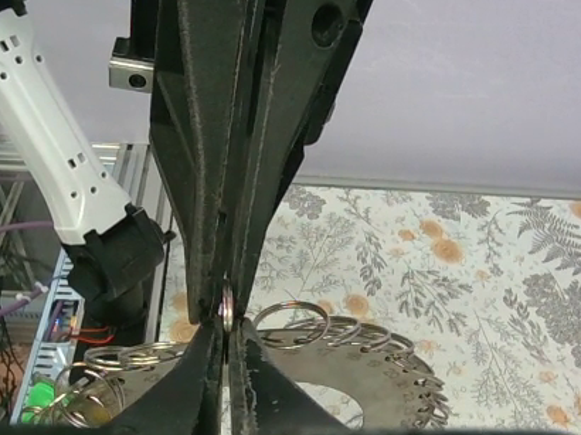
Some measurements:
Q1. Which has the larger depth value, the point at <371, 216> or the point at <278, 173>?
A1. Farther: the point at <371, 216>

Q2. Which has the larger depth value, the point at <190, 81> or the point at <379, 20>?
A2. Farther: the point at <379, 20>

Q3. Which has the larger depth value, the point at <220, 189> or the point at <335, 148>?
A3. Farther: the point at <335, 148>

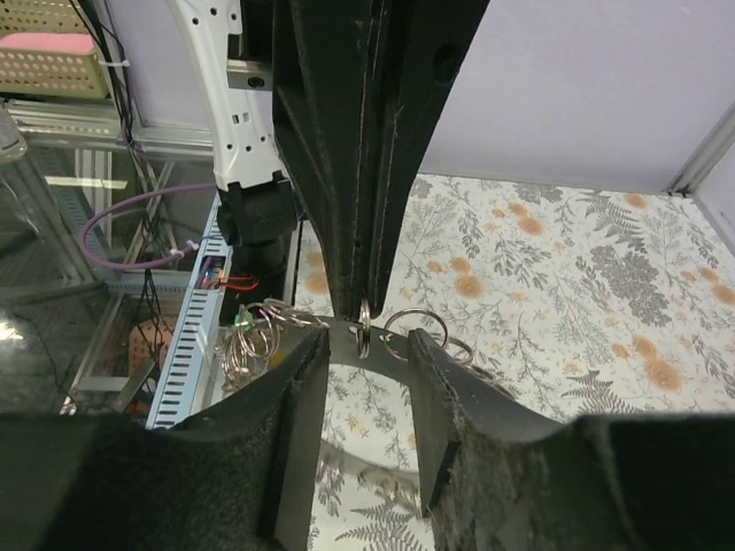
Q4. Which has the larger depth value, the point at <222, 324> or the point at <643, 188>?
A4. Farther: the point at <643, 188>

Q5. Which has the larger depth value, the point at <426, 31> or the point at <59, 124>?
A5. Farther: the point at <59, 124>

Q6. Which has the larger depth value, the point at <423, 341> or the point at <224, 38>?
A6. Farther: the point at <224, 38>

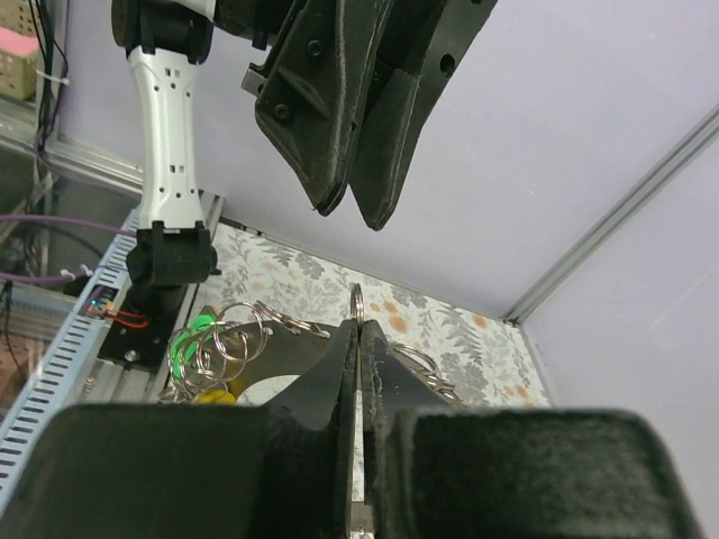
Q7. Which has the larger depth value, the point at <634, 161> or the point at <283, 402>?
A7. Farther: the point at <634, 161>

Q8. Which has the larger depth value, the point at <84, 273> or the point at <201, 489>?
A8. Farther: the point at <84, 273>

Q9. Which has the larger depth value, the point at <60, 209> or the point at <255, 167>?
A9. Farther: the point at <255, 167>

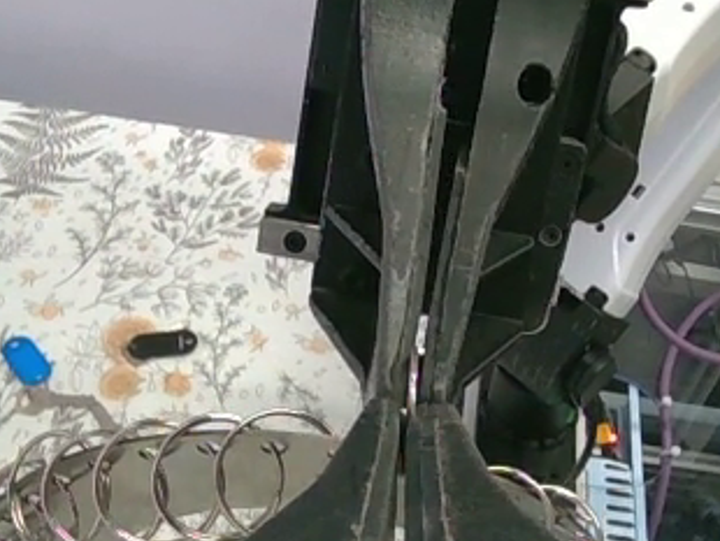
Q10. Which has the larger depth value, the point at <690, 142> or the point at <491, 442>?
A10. Farther: the point at <491, 442>

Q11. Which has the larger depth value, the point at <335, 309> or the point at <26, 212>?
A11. Farther: the point at <26, 212>

